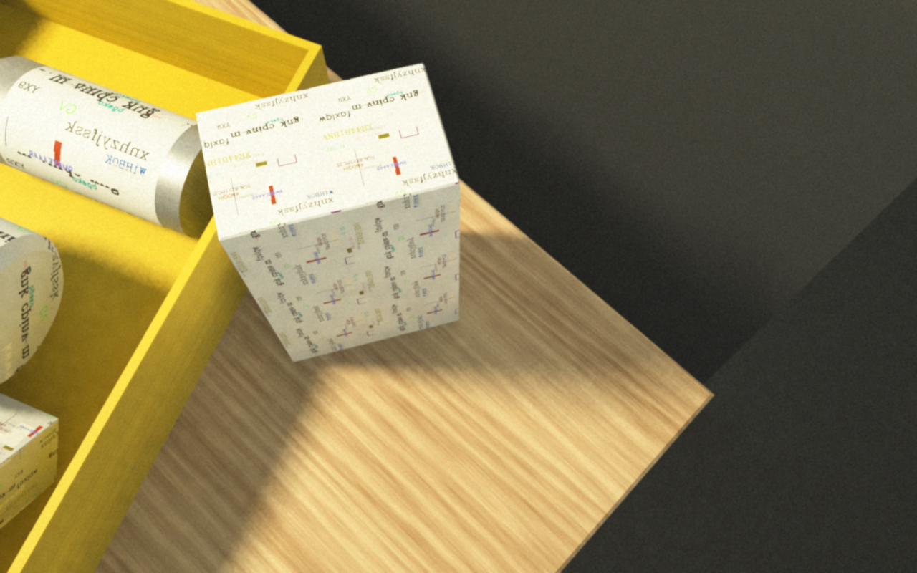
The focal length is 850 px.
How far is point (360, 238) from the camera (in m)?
0.360
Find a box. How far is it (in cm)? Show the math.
Location: (339, 209)
Edge pixels: (220, 243), (459, 189)
Size in the image = √((459 - 220)² + (243 - 189)²) = 245 px
Physical size ≈ 9.6 cm
Depth = focal length · physical size / size in the image = 850 · 9.6 / 245 = 33.3 cm
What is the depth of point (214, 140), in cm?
34.4
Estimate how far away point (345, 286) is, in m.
0.401
